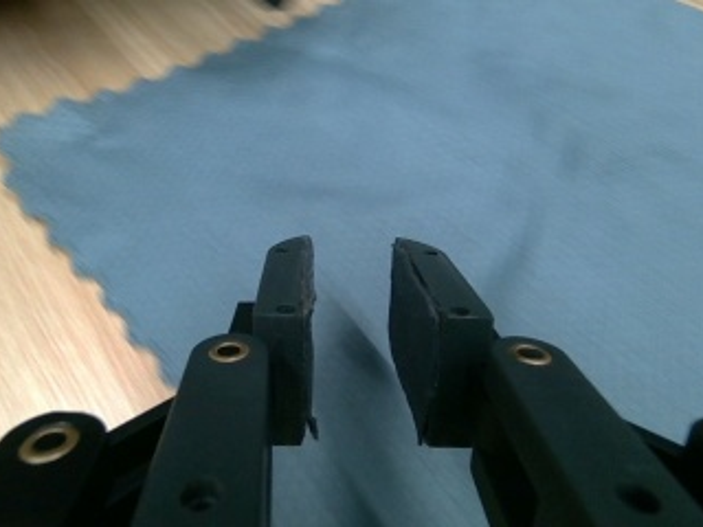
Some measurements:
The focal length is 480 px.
(1) Where along the depth axis is point <161, 91>, counting from the camera?
Solution: Its depth is about 16.7 centimetres.
(2) How far does the camera sit from point <552, 121>?
Solution: It's 16.8 centimetres away.
(3) What distance is point <113, 203> from the camera at?
Solution: 14.0 centimetres or so.
(4) From the camera's point of view, is point <449, 220> more than 33 centimetres away? Write 1 for yes and 0 for no.
Solution: 0
(5) what is distance of point <187, 42> to the camera
Solution: It's roughly 18.3 centimetres from the lens.
(6) Estimate how far point <161, 91> lies from point <113, 203> in the physical scene.
Solution: Looks like 5.2 centimetres.
(7) Depth reading at point <592, 185>?
Solution: About 15.1 centimetres.
